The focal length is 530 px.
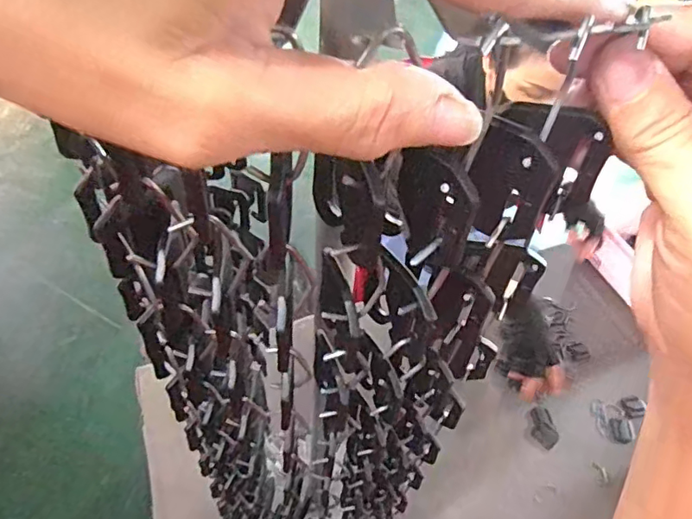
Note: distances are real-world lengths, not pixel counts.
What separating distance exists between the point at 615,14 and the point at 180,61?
9.2 centimetres

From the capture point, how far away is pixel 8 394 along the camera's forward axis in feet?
5.32

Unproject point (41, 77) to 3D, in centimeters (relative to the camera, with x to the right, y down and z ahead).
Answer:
(-4.2, -2.5, 7.7)

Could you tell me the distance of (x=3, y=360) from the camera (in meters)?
1.64

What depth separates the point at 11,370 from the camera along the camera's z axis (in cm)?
163.9

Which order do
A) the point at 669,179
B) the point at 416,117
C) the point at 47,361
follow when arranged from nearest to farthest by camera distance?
the point at 416,117
the point at 669,179
the point at 47,361

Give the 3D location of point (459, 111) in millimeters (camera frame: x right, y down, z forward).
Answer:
(23, -30, 106)

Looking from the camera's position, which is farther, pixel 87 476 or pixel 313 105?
pixel 87 476

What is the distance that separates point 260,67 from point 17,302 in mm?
1843

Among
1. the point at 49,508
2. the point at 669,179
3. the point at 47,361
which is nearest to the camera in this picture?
the point at 669,179

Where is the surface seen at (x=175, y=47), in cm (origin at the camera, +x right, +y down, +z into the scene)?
(-2.4, -3.0, 7.6)

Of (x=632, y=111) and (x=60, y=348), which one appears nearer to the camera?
(x=632, y=111)

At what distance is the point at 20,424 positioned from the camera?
1597 millimetres

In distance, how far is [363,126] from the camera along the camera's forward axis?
0.315ft

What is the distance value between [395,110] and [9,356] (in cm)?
185.5

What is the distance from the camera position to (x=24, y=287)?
167.2 centimetres

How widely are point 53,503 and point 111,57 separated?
66.94 inches

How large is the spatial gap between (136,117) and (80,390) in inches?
68.87

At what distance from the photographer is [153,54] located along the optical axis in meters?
0.07

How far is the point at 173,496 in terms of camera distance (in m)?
0.76

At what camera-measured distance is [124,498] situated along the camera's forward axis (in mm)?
1457

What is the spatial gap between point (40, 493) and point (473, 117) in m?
1.73

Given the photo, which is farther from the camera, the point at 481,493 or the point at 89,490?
the point at 89,490
